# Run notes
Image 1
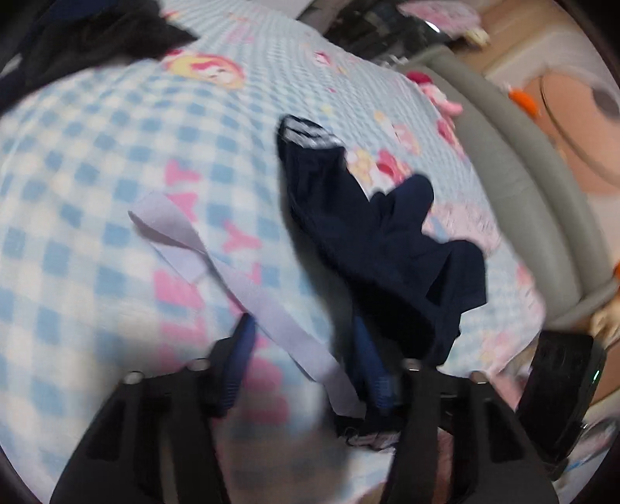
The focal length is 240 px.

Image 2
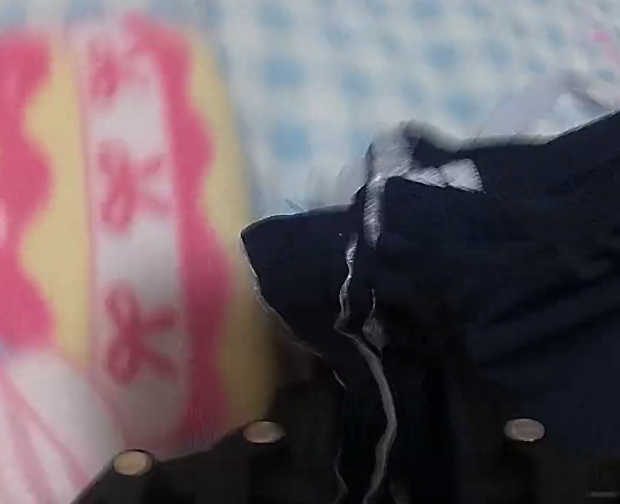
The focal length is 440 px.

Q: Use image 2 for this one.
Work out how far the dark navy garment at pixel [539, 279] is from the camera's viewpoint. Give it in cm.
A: 10 cm.
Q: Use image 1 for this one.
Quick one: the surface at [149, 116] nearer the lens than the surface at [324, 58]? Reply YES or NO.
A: YES.
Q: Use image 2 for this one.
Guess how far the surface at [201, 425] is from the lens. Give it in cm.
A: 10 cm.
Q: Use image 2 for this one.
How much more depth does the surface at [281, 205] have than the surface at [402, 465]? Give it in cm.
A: 5 cm.
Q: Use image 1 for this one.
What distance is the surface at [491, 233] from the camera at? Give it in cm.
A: 38 cm.
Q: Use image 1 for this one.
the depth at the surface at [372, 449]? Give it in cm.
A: 12 cm.
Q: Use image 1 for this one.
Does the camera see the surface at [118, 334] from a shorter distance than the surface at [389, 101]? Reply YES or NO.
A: YES.
